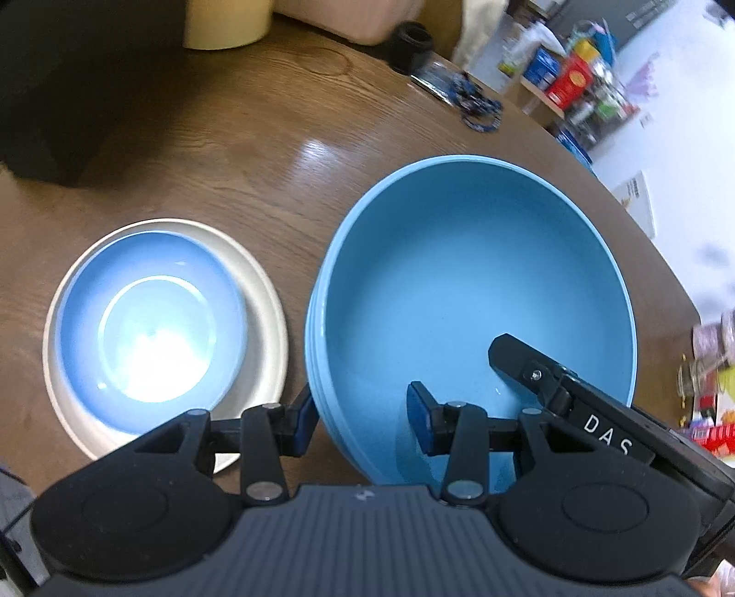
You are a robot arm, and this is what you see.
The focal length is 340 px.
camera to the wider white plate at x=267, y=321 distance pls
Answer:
246 mm
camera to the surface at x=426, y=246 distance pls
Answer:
160 mm
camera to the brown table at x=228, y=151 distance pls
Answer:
297 mm
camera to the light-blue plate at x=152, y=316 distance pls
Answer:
223 mm
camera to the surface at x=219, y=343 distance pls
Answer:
230 mm
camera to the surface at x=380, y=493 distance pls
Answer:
61 mm
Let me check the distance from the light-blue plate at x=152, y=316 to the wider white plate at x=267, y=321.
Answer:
92 mm
